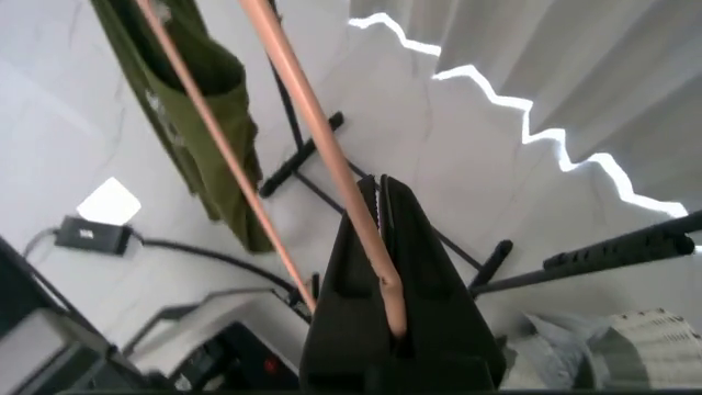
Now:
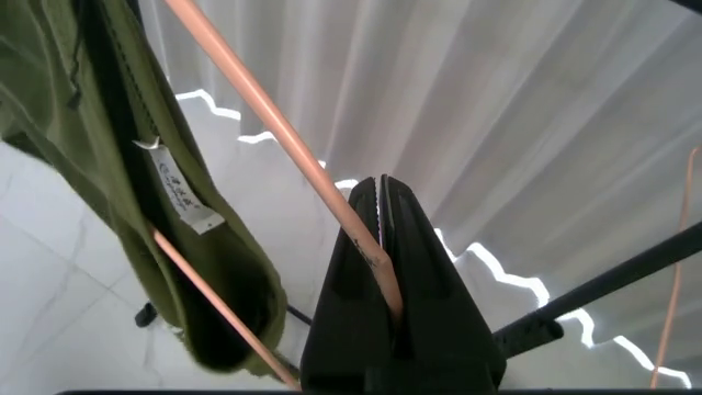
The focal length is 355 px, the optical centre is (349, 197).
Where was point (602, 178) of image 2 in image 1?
out of view
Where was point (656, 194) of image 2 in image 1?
out of view
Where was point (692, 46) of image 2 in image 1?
out of view
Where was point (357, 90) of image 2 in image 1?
out of view
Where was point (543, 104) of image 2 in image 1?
out of view
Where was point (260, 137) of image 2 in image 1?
[371, 20]
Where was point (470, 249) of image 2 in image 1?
[594, 160]
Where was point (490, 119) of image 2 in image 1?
out of view
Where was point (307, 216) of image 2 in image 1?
[413, 109]
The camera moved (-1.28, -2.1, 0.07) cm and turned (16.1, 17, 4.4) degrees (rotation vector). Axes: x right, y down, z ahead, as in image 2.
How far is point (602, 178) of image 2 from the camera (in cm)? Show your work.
Match in image 1: out of view, so can't triangulate
Depth ~ 94.2 cm
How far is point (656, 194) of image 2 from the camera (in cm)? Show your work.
Match in image 1: out of view, so can't triangulate
Depth ~ 89.6 cm
